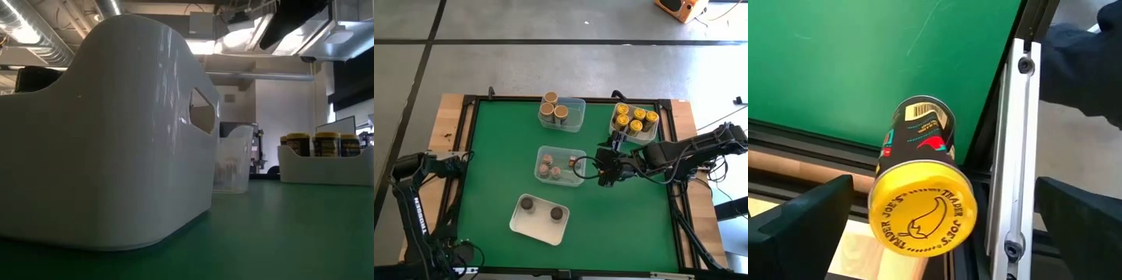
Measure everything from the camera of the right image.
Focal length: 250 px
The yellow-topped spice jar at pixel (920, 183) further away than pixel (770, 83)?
No
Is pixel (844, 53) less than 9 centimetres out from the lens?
No
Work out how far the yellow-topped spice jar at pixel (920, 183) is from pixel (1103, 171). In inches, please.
52.2 inches
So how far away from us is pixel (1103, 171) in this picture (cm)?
118.2 centimetres
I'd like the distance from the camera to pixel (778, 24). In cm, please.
17.2 centimetres
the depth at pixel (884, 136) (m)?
0.213 metres
